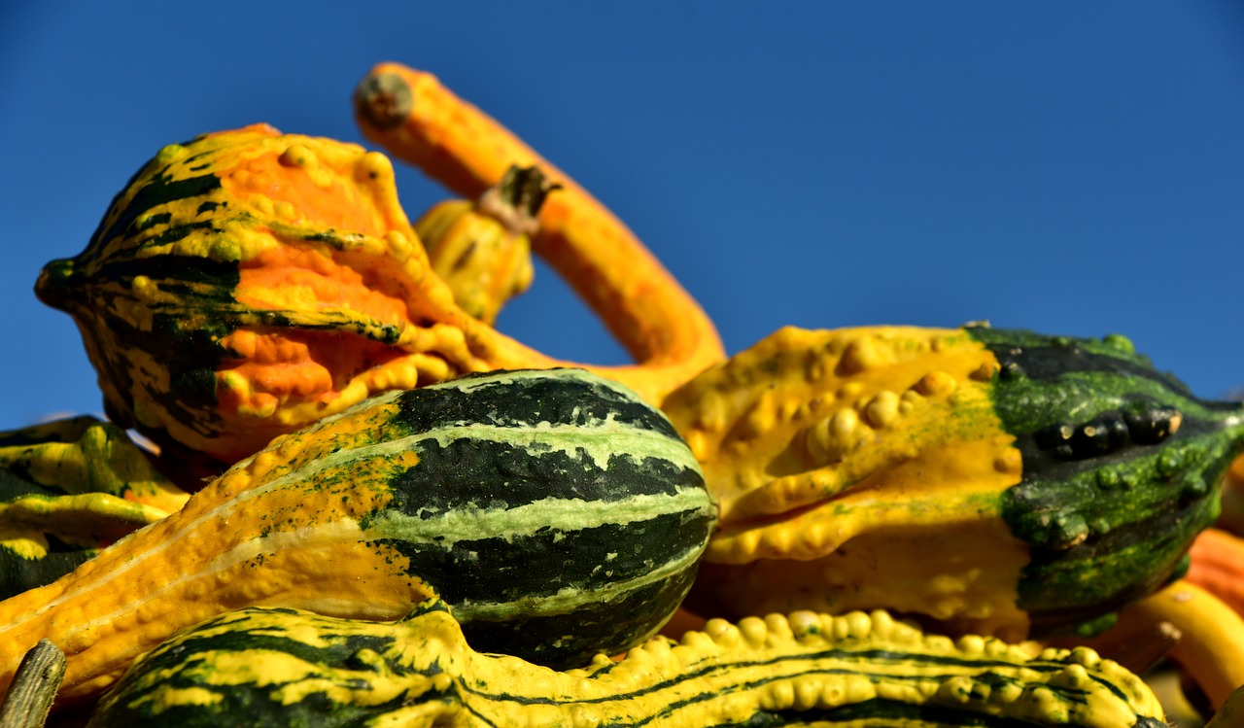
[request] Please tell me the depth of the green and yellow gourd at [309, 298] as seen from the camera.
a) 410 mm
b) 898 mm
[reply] a
